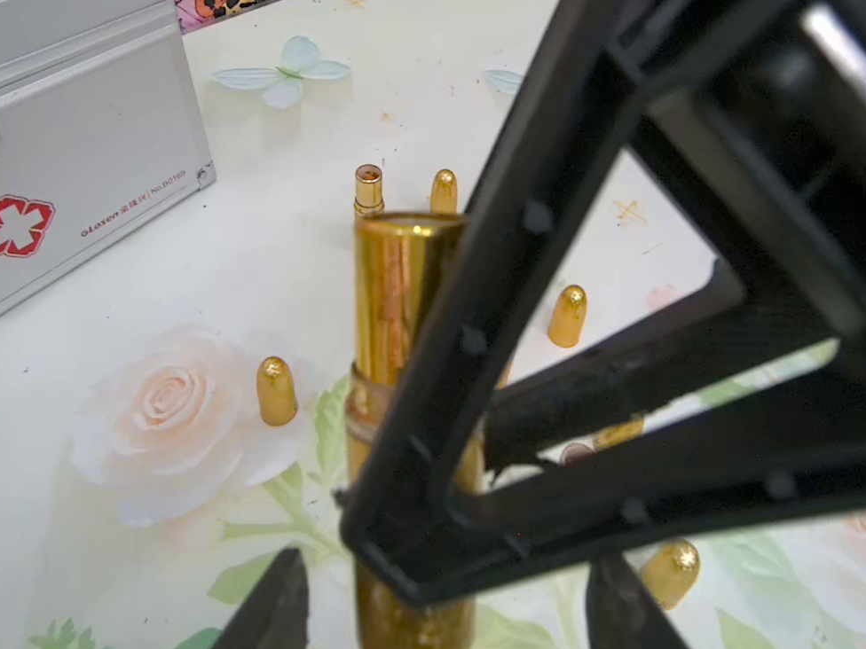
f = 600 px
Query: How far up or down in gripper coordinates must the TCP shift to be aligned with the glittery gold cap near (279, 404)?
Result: It's 122 mm down.
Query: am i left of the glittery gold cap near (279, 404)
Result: no
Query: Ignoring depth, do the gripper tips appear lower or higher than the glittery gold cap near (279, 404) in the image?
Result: The gripper tips are lower in the image.
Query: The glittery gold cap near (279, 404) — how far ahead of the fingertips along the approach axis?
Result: 180 mm from the fingertips.
